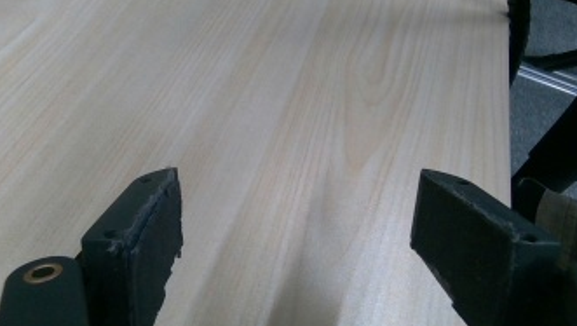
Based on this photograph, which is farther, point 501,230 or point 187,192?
point 187,192

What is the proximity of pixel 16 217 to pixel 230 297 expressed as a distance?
3.13 inches

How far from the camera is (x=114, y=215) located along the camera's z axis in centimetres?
7.4

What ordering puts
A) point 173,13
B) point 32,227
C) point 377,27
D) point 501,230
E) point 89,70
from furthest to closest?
point 377,27
point 173,13
point 89,70
point 32,227
point 501,230

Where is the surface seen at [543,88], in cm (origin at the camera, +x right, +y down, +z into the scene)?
(80.3, -23.6, 124.6)

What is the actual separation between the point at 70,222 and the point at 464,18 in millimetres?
236

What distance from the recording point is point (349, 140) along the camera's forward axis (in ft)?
0.556

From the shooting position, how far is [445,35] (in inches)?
8.69

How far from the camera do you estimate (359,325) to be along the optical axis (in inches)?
5.10

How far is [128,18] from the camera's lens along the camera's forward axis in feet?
0.597

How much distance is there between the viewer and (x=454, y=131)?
18.4cm

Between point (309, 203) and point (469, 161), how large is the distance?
3.16 inches

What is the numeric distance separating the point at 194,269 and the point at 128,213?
0.194 feet

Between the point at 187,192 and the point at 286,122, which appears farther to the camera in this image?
the point at 286,122

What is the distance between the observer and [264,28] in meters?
0.196

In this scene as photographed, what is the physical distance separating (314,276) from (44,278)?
92 millimetres

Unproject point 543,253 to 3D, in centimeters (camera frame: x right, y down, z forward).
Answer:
(4.5, 1.6, 6.9)

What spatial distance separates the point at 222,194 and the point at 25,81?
98 millimetres

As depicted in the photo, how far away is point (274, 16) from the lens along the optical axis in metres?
0.202

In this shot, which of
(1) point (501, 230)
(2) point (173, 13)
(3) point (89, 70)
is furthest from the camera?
(2) point (173, 13)

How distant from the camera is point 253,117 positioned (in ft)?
0.544

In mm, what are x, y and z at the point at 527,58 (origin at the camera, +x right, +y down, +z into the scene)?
(780, -342, 1289)

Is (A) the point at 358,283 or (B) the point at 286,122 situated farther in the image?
(B) the point at 286,122
